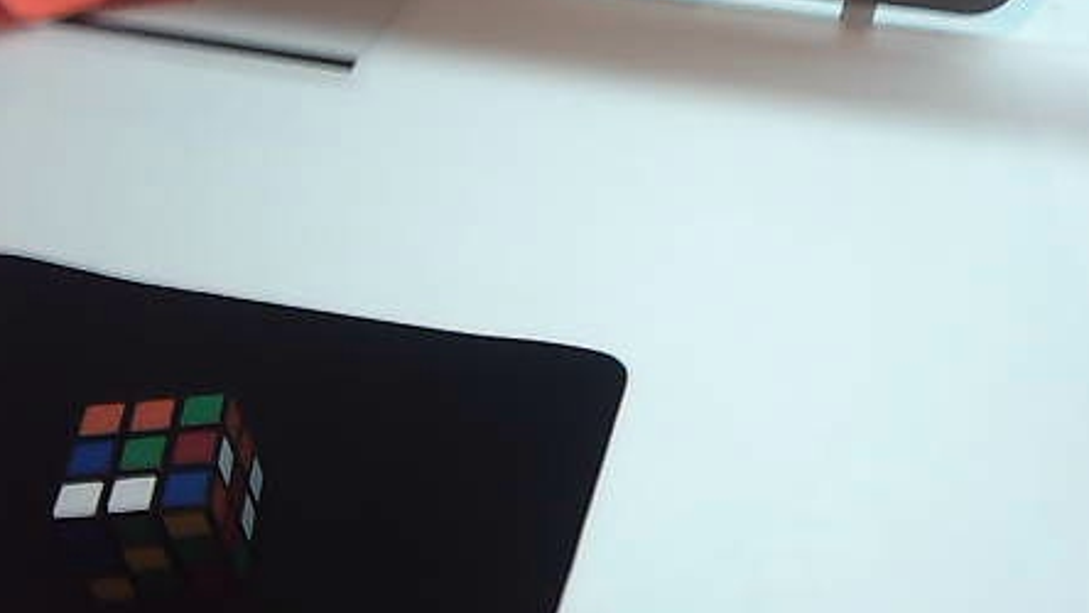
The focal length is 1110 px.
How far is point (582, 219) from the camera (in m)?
0.63
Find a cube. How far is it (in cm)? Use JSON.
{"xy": [160, 484], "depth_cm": 42.2}
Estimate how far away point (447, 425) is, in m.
0.52
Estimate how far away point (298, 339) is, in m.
0.56
